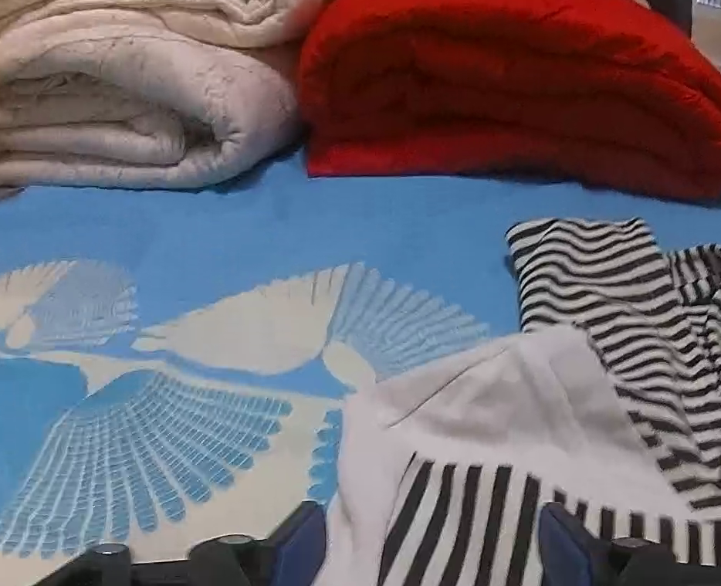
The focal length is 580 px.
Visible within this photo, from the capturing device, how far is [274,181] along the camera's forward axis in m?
0.69

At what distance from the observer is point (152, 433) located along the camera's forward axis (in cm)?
32.6

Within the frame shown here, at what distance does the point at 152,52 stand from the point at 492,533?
641mm

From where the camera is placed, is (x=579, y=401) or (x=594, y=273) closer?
(x=579, y=401)

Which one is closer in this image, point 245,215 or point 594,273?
point 594,273

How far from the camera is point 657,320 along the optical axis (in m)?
0.40

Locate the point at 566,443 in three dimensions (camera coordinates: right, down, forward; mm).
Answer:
(115, 83, 297)

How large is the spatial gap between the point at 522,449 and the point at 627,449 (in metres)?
0.06

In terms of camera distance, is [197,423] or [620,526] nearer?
[620,526]

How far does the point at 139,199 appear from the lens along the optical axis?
671 millimetres

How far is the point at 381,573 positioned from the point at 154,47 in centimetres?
63.9

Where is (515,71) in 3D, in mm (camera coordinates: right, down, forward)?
(163, -252, 591)

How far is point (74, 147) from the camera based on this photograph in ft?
2.36

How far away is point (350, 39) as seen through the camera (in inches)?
23.47

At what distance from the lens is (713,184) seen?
631 mm

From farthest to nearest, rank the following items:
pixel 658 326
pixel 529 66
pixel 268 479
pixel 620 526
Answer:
pixel 529 66, pixel 658 326, pixel 268 479, pixel 620 526

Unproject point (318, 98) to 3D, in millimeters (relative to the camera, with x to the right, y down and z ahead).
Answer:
(-54, -231, 654)

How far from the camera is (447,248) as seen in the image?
52.7cm

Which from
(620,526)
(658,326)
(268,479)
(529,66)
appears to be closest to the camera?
(620,526)

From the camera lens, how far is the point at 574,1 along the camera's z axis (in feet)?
1.89

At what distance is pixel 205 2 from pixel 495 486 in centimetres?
66.4

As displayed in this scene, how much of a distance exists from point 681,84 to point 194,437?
0.61m

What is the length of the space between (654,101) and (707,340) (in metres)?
0.34
